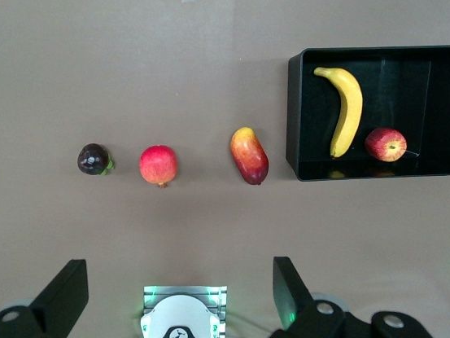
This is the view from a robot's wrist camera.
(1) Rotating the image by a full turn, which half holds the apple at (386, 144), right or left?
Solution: right
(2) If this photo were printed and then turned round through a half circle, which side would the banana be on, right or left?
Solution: left
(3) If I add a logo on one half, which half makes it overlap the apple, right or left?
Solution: right
